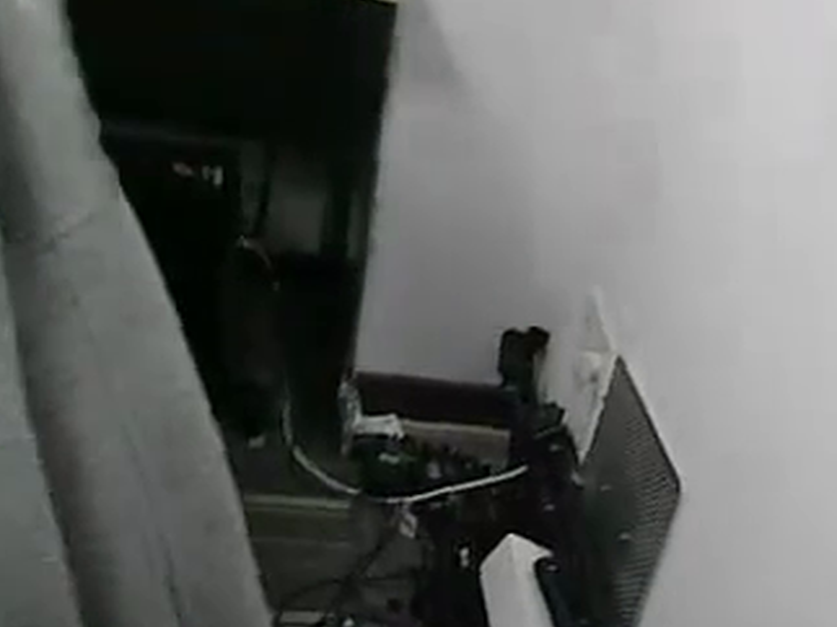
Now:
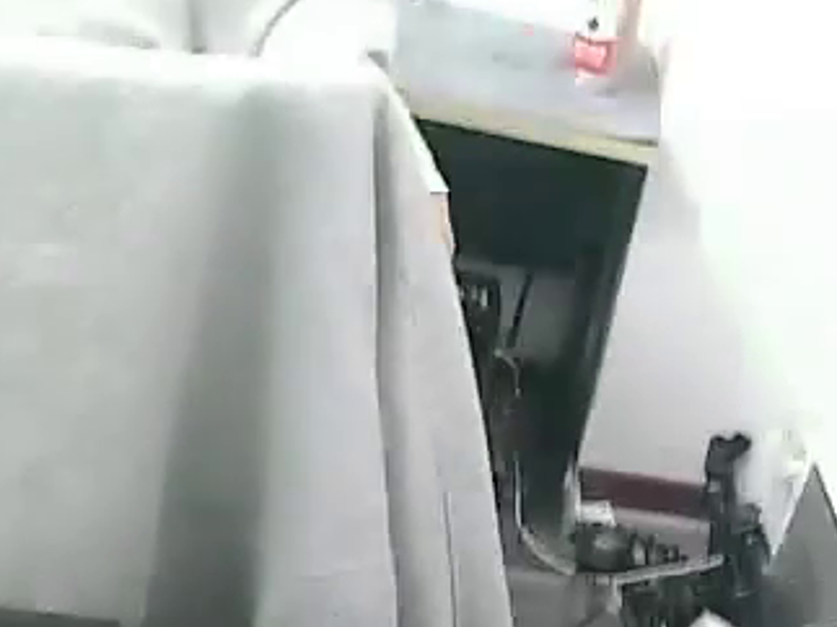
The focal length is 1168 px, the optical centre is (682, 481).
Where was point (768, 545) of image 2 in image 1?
[575, 449]
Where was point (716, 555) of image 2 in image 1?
[518, 465]
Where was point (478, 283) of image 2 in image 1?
[209, 161]
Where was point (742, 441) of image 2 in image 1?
[539, 334]
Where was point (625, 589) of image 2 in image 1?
[419, 509]
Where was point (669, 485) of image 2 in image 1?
[459, 389]
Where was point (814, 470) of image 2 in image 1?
[620, 363]
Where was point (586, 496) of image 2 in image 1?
[366, 406]
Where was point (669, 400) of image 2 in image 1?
[452, 289]
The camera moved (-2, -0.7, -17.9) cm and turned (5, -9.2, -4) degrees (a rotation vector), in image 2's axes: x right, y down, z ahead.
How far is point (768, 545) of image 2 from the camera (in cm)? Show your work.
Same point in image 1: (575, 449)
Lens distortion: small
Corrected for the turn = (575, 449) rotated by (-5, 9.2, 4) degrees = (762, 550)
Shift in x = 762 - 768 = -6 px, too small to triangulate
Estimated depth ≈ 169.6 cm
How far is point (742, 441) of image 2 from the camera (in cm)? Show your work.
Same point in image 1: (539, 334)
Lens distortion: small
Corrected for the turn = (539, 334) rotated by (-5, 9.2, 4) degrees = (735, 434)
Shift in x = 735 - 742 = -7 px, too small to triangulate
Estimated depth ≈ 189.6 cm
